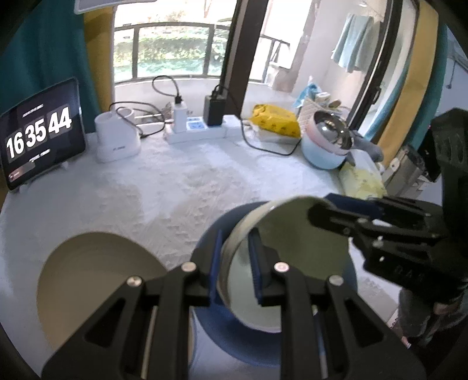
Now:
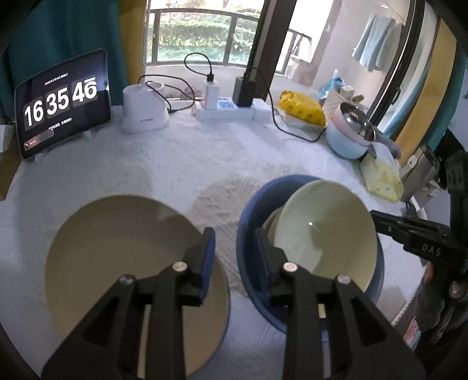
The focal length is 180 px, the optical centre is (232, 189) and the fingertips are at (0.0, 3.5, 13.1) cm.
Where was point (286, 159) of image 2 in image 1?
[257, 178]
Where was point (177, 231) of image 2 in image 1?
[146, 264]
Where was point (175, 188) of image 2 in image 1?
[145, 218]
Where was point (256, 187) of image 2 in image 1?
[225, 212]
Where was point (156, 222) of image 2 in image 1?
[129, 256]
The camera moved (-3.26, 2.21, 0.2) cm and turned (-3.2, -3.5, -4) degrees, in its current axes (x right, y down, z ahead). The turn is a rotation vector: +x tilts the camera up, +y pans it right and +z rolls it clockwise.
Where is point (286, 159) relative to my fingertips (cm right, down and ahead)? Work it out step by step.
In image 1: (257, 178)
Lens distortion: too large to triangulate
Estimated depth ≈ 33.1 cm
Right of the camera ≈ 10.3 cm
Down from the camera ≈ -5.7 cm
From the fingertips = (right, down, depth) − fingertips = (10.3, -5.7, 33.1) − (0.0, 3.5, 13.1) = (10.3, -9.2, 20.0) cm
Is that point where the fingertips would close? no
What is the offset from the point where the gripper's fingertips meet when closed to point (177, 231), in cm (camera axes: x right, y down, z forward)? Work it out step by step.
In image 1: (146, 264)
Lens distortion: too large to triangulate
Estimated depth ≈ 17.3 cm
Right of the camera ≈ -5.6 cm
Down from the camera ≈ 4.3 cm
From the fingertips = (right, down, depth) − fingertips = (-5.6, 4.3, 17.3) − (0.0, 3.5, 13.1) = (-5.6, 0.8, 4.2) cm
Is that point where the fingertips would close? no
